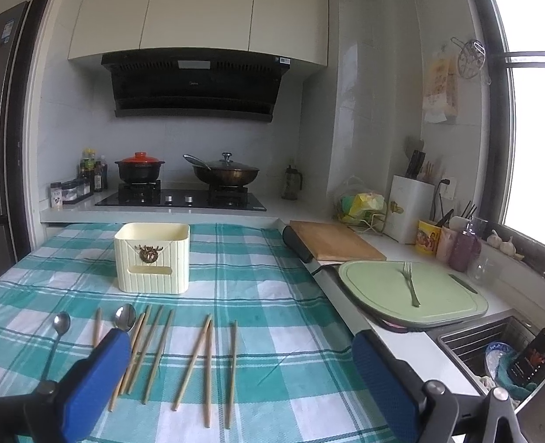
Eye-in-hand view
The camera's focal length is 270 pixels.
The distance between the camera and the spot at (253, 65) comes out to 1114 mm.
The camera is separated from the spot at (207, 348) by 393 mm.
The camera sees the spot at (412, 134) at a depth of 1006 mm.
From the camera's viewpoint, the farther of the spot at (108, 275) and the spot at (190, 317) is the spot at (108, 275).
